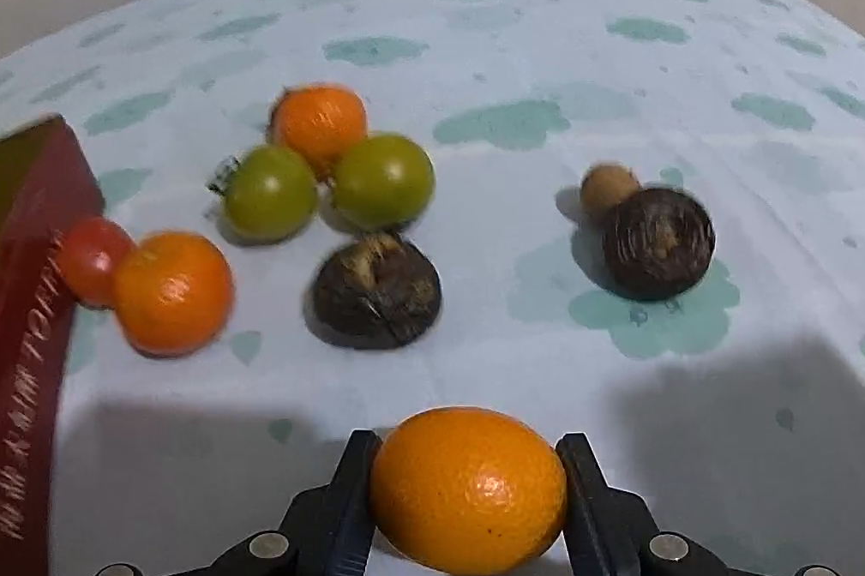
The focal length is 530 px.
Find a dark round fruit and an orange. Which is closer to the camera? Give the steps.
Dark round fruit: pixel (378, 290), depth: about 14.9 cm
Orange: pixel (466, 489), depth: about 9.0 cm
Compare the depths: 9.0 < 14.9
Closer to the camera: orange
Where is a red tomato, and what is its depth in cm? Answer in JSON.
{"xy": [93, 258], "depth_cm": 15.6}
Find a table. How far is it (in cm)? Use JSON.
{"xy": [549, 52], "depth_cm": 30.4}
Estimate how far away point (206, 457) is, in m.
0.136
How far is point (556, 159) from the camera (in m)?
0.227
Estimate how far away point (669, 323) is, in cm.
17.0
